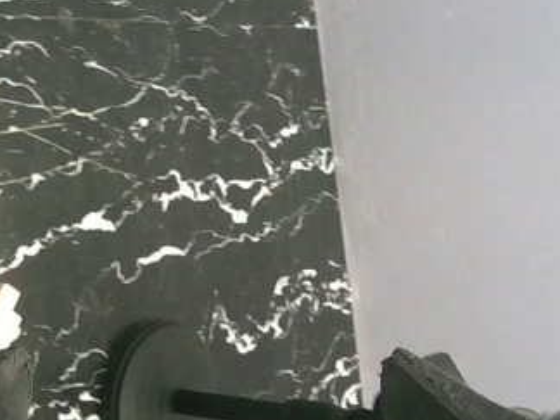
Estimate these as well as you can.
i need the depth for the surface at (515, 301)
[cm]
The camera is 67.0 cm from the surface at (515, 301).

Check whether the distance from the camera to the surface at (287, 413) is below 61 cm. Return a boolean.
true

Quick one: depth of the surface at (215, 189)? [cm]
54.0 cm or so.

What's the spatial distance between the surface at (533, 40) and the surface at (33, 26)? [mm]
It comes to 428 mm.

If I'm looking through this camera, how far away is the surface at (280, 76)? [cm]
The depth is 63.7 cm.

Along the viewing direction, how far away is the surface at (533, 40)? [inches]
The depth is 24.5 in.

